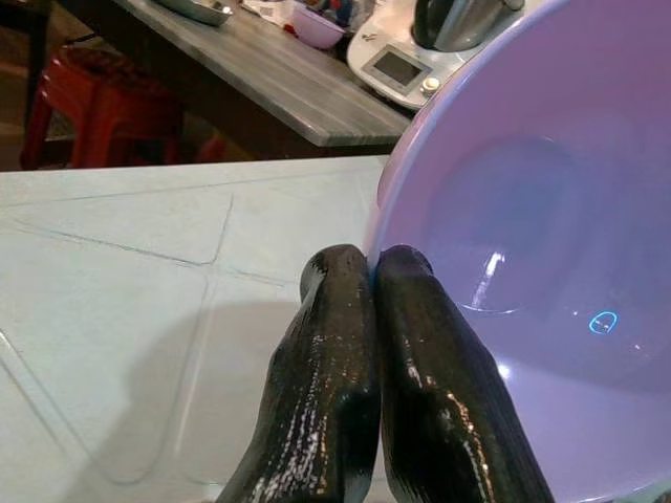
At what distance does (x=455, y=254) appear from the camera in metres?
0.138

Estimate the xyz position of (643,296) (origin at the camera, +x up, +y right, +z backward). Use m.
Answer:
(-0.018, 0.108, -0.149)

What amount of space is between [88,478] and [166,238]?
12.5cm

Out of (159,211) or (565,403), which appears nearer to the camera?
(565,403)

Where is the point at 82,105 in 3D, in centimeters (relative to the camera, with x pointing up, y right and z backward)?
(31.7, -57.0, -95.7)

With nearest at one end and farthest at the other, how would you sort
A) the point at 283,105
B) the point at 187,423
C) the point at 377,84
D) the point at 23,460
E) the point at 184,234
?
the point at 23,460
the point at 187,423
the point at 184,234
the point at 283,105
the point at 377,84

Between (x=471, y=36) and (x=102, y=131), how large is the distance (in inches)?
32.90

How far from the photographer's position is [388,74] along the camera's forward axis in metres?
0.859

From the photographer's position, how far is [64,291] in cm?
16.9

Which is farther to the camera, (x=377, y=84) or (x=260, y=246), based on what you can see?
(x=377, y=84)

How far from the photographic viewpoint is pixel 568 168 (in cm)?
13.7

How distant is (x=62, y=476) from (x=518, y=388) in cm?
14.6

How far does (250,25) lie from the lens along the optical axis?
0.912m

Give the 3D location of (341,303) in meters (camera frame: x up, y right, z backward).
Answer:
(-0.009, 0.001, -0.069)

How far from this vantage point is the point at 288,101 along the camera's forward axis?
56.1 centimetres

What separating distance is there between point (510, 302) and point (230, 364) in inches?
4.46

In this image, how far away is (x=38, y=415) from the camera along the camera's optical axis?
0.130 metres

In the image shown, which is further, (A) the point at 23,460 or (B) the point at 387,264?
(A) the point at 23,460

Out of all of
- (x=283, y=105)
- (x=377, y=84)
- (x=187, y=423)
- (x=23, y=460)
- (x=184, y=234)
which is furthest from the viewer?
(x=377, y=84)

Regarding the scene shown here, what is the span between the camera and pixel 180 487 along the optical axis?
13.2cm

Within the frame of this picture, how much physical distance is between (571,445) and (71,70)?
3.771ft

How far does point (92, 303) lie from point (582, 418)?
0.621 feet

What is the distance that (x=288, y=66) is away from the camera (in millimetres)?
747
